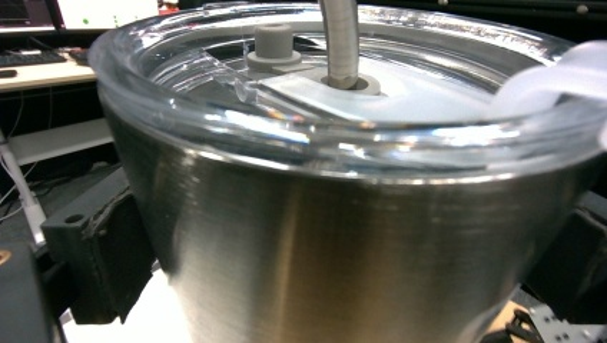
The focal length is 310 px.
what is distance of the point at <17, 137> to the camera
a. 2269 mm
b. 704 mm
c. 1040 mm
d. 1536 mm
d.
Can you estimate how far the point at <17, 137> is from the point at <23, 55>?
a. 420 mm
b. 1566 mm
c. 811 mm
a.
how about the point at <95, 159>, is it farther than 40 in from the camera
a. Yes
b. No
a.
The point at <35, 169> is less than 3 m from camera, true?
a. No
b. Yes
b.
